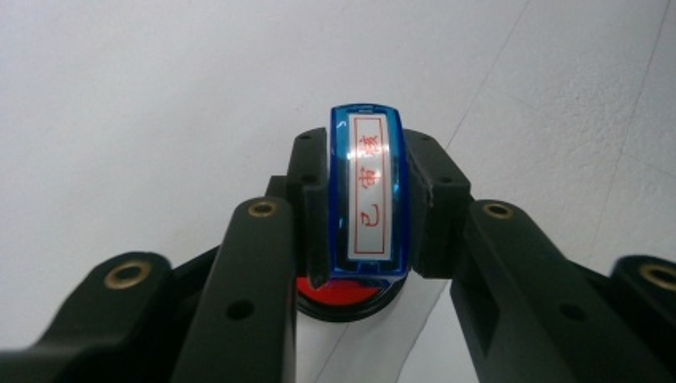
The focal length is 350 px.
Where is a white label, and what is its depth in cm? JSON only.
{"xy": [369, 238], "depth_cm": 9.7}
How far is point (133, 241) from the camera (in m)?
0.169
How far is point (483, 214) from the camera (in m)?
0.078
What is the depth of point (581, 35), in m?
0.248
